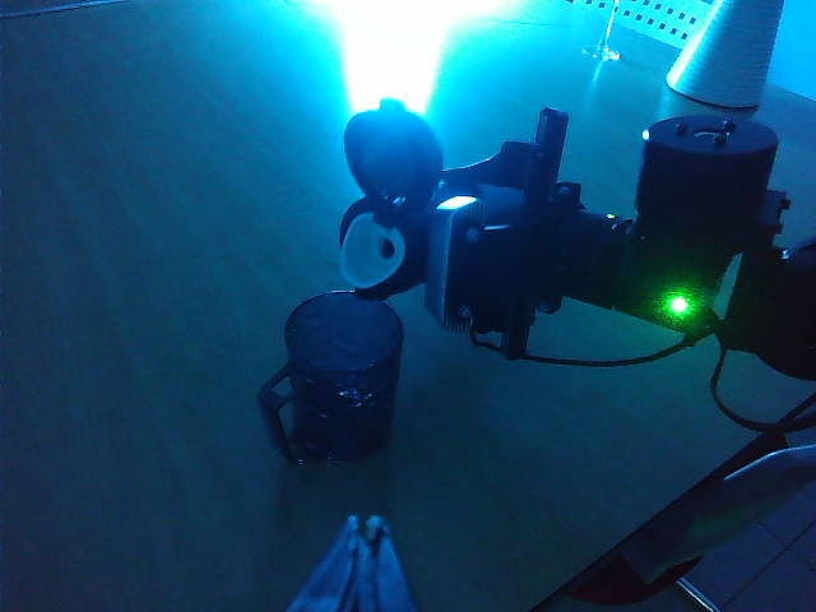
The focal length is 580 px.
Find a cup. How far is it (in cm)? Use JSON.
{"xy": [342, 389], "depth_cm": 36.5}
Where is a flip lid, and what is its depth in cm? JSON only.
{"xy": [393, 153], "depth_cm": 32.2}
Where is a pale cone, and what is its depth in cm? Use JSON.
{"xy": [732, 51], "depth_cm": 97.6}
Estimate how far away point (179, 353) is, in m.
0.486
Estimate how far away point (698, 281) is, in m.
0.320
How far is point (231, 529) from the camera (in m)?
0.374
